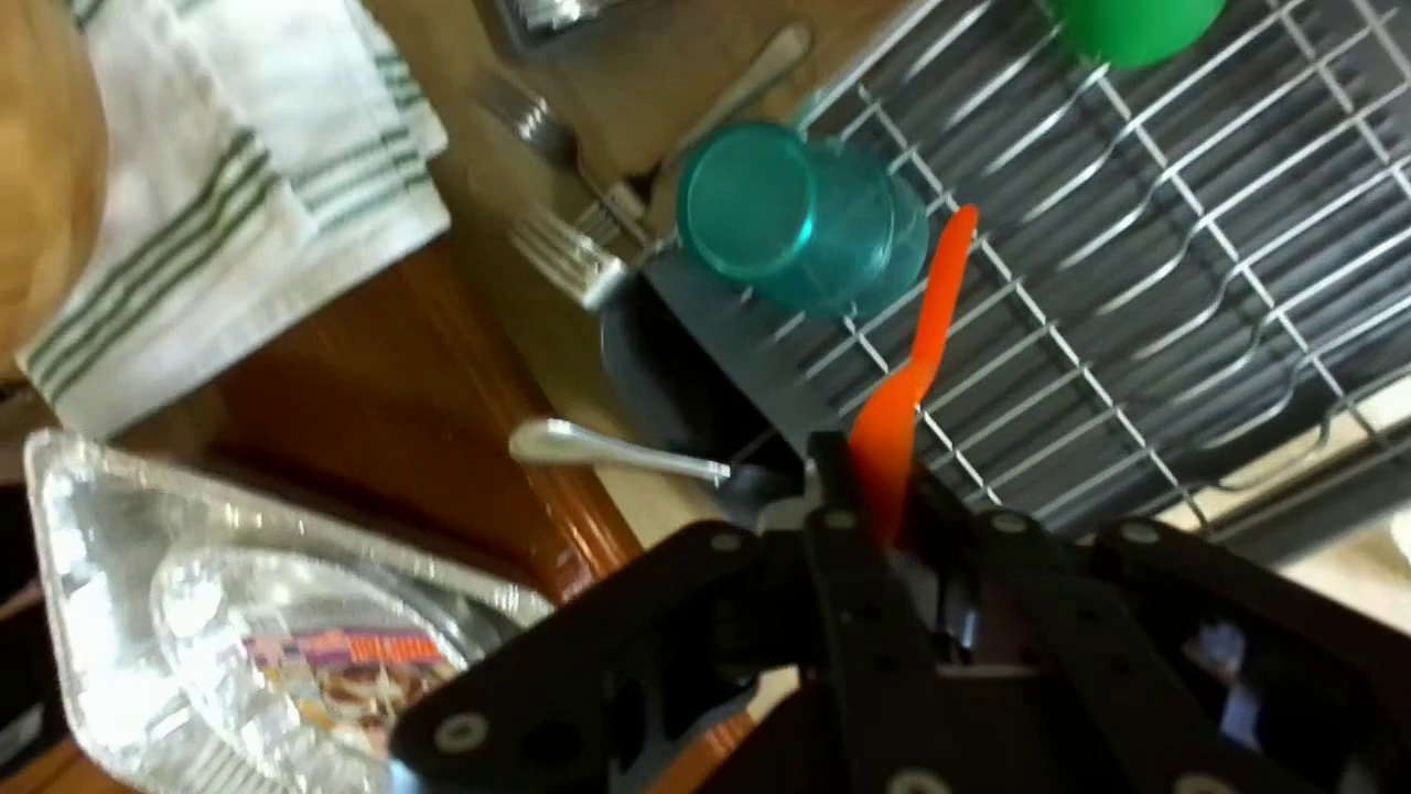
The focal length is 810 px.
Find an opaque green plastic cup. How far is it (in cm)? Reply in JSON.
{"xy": [1129, 34], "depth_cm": 35.2}
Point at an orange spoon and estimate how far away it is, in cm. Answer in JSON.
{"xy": [884, 428], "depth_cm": 16.6}
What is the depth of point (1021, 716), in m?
0.089
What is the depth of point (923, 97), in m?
0.424
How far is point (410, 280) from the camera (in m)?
0.422
